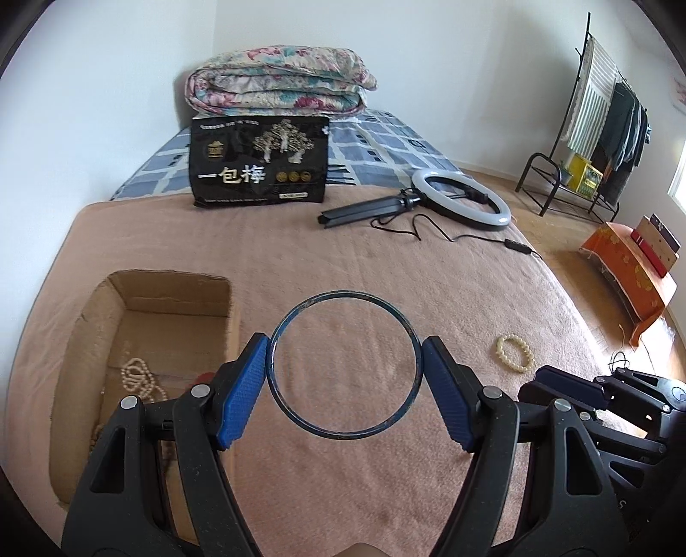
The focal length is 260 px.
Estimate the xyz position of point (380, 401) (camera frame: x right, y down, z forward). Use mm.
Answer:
(35, 126, 229)

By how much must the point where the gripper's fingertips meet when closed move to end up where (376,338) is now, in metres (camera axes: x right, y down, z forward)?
(0.035, 0.040, 0.151)

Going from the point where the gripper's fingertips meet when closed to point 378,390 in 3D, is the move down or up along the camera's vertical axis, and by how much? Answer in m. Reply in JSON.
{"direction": "down", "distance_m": 0.083}

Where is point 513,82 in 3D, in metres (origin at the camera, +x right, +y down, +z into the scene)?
(1.189, -1.319, 1.208)

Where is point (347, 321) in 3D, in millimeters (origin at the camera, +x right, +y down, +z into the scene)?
(3, 58, 292)

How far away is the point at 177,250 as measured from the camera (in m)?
0.329

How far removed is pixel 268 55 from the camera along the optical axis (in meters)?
0.693

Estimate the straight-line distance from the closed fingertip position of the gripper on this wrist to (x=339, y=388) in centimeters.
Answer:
13.0

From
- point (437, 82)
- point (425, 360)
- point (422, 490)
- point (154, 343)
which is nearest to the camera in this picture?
point (425, 360)

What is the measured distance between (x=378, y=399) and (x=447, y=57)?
69.62 inches

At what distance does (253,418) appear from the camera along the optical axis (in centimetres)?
20.0

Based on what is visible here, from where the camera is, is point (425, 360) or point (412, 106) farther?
point (412, 106)

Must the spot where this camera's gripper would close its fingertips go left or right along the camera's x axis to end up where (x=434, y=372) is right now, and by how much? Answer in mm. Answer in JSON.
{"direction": "right", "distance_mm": 37}

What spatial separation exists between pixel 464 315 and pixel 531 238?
1.260 meters

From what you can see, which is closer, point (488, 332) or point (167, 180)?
point (488, 332)

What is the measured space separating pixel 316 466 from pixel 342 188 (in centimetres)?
46.1

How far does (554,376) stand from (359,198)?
42.8cm

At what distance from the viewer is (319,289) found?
0.320 meters

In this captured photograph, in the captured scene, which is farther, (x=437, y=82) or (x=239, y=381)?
(x=437, y=82)

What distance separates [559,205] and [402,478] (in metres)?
2.510

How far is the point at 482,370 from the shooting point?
0.855 feet

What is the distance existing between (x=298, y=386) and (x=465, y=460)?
0.598 feet

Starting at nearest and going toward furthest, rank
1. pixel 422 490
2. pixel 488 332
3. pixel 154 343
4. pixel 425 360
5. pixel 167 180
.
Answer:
pixel 425 360
pixel 422 490
pixel 154 343
pixel 488 332
pixel 167 180

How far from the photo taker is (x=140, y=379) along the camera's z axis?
0.187 meters

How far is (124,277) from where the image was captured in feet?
0.698

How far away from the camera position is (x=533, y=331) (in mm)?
309

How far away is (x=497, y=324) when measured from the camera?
31.4cm
